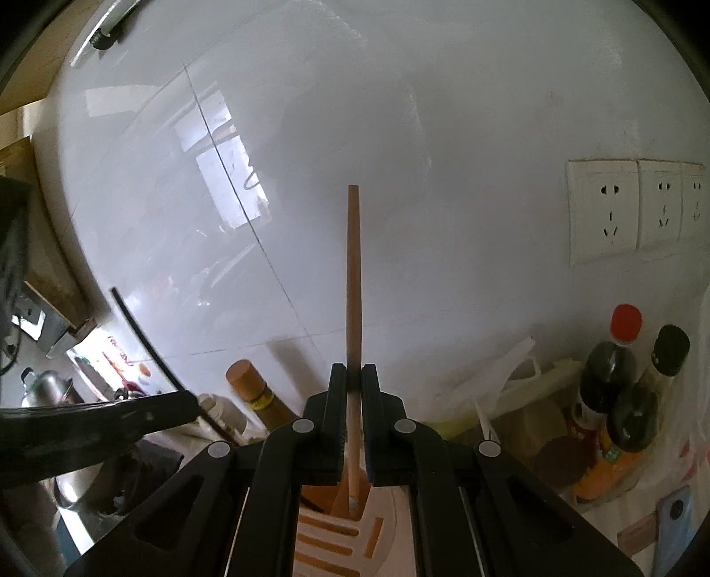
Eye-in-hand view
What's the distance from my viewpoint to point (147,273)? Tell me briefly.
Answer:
Somewhere near 26.2 cm.
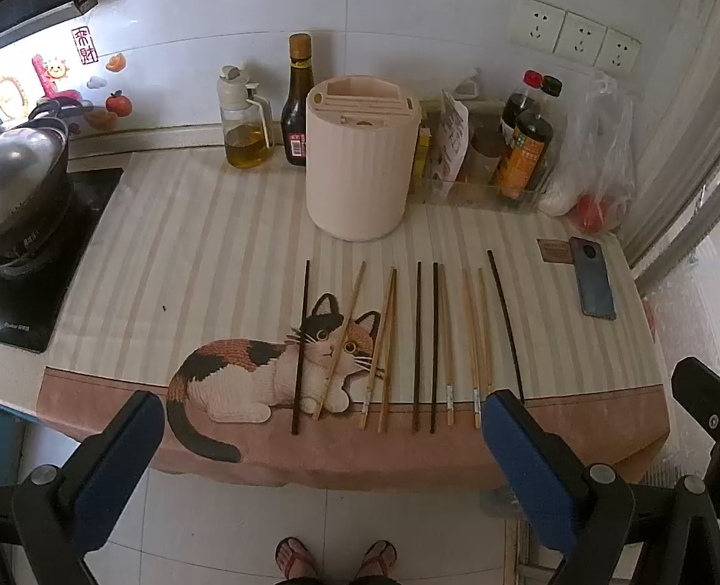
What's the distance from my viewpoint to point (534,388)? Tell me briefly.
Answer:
Somewhere near 46.1 cm.
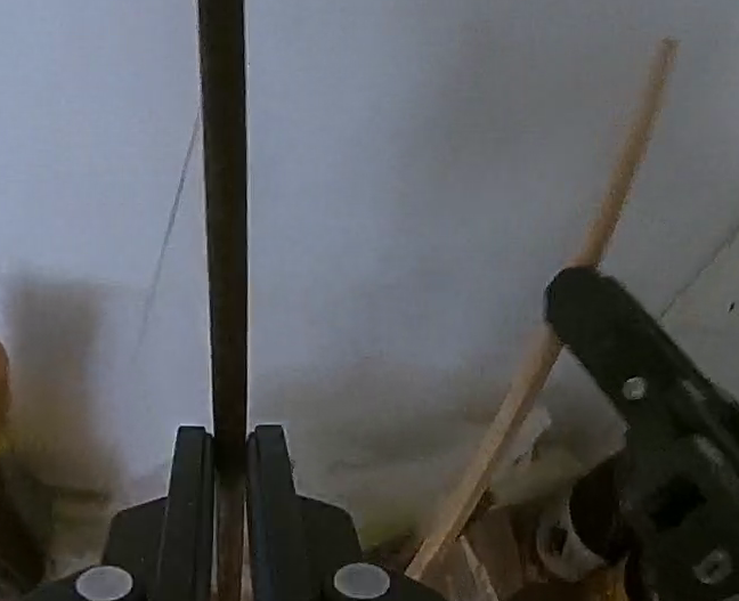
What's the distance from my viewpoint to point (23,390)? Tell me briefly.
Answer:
Somewhere near 28.8 cm.
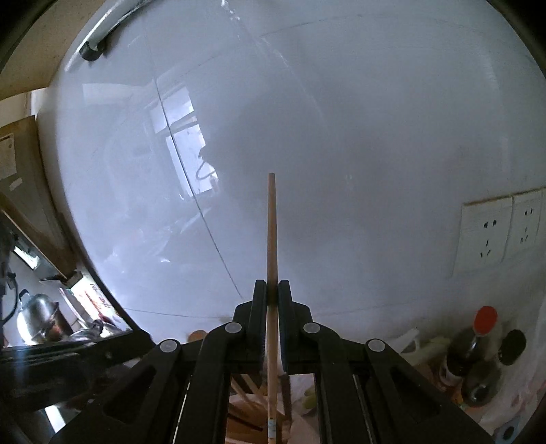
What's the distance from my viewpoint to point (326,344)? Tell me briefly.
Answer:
Somewhere near 7.2 cm.
